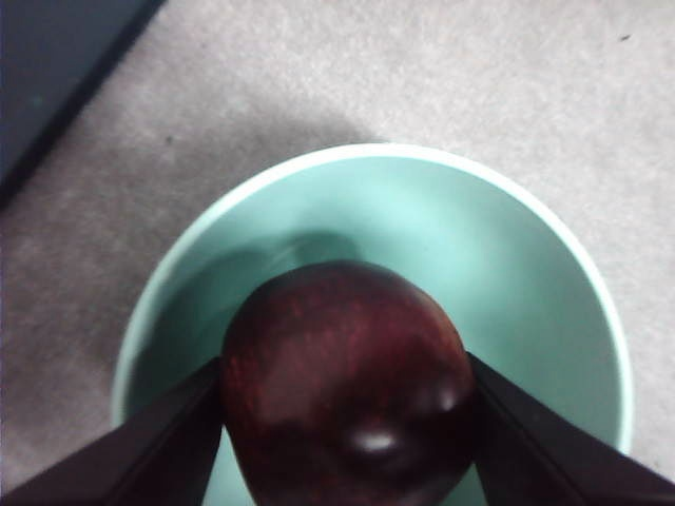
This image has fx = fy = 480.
How far into the scene is the plum at pixel (348,391), counting from the camera?
1. 13.2 cm
2. 9.3 cm
=> 2
Quick one: depth of the surface at (8,325)?
1. 2.5 cm
2. 4.5 cm
3. 15.1 cm
4. 8.2 cm
=> 3
Checking: how far is the surface at (143,28) from my camera right now?
1. 16.2 cm
2. 35.3 cm
=> 1
Estimate the camera's range to the surface at (544,490).
1. 2.0 cm
2. 7.9 cm
3. 4.0 cm
=> 2
